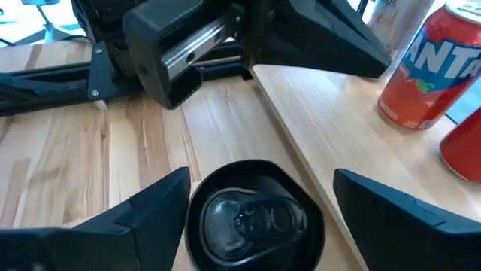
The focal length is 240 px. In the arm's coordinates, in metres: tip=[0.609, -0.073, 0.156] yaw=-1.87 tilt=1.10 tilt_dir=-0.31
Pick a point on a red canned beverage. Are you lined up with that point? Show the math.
Red canned beverage: at (437, 72)
Spot straight below the gripper: (268, 180)
Gap right in the picture ≈ 0.165 m
Gap up in the picture ≈ 0.131 m
Picture right, in the arm's axes = (cos(yaw), sin(yaw)) = (cos(-1.87), sin(-1.87)) = (-0.295, -0.956)
Picture up, in the arm's axes = (-sin(yaw), cos(yaw)) = (0.956, -0.295)
Move = gap right × picture right + gap up × picture up = 0.165 × (-0.295, -0.956) + 0.131 × (0.956, -0.295) = (0.077, -0.196) m
Goal = tip + move = (0.609, -0.073) + (0.077, -0.196) = (0.686, -0.269) m
Length of the move = √(0.077² + (-0.196)²) = 0.211 m
Lined up (within 0.02 m)? 0.211 ≥ 0.02, so no
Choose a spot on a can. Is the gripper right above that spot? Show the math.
Can: at (461, 142)
Spot straight below the gripper: (268, 180)
Gap right in the picture ≈ 0.194 m
Gap up in the picture ≈ 0.089 m
Picture right, in the arm's axes = (cos(yaw), sin(yaw)) = (cos(-1.87), sin(-1.87)) = (-0.295, -0.956)
Picture up, in the arm's axes = (-sin(yaw), cos(yaw)) = (0.956, -0.295)
Move = gap right × picture right + gap up × picture up = 0.194 × (-0.295, -0.956) + 0.089 × (0.956, -0.295) = (0.028, -0.212) m
Goal = tip + move = (0.609, -0.073) + (0.028, -0.212) = (0.637, -0.285) m
Length of the move = √(0.028² + (-0.212)²) = 0.214 m
Lined up (within 0.02 m)? 0.214 ≥ 0.02, so no
